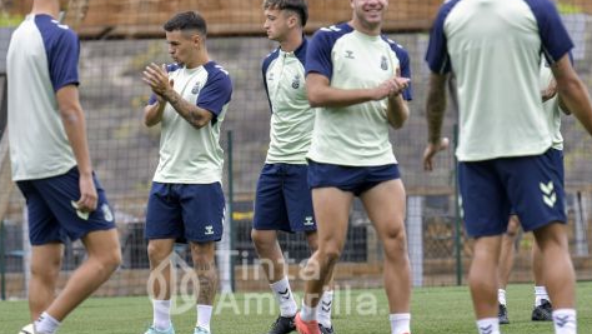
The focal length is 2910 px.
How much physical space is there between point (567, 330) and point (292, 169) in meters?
6.72

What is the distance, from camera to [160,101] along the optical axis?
18.7 m

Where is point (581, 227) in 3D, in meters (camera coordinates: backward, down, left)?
(-37.72, 0.78, -3.70)

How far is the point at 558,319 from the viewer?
13194 millimetres

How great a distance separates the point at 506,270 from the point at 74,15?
13801 millimetres

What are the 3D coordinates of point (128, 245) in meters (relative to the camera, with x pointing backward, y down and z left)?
(-36.78, 1.00, 2.13)

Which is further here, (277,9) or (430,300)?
(430,300)

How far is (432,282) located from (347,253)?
3.64ft

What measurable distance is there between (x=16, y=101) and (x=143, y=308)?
14737 millimetres

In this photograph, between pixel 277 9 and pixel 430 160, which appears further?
pixel 277 9

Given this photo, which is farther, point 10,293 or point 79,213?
point 10,293

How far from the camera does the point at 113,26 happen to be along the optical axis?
34.8 m

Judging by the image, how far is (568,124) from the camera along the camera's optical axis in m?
62.5

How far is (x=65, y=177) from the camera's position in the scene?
46.2 feet

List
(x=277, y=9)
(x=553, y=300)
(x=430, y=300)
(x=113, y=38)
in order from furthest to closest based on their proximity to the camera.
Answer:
(x=113, y=38)
(x=430, y=300)
(x=277, y=9)
(x=553, y=300)

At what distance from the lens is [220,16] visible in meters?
35.0

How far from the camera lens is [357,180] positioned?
15.9 metres

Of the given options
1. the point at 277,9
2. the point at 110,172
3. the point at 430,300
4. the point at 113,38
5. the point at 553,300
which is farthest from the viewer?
the point at 110,172

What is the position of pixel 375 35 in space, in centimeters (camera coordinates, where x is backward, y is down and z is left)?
(-1632, -74, -44)

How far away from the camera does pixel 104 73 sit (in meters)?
71.7

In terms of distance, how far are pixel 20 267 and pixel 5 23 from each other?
3332mm

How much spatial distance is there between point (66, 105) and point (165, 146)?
19.2 feet

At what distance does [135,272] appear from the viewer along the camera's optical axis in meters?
36.8
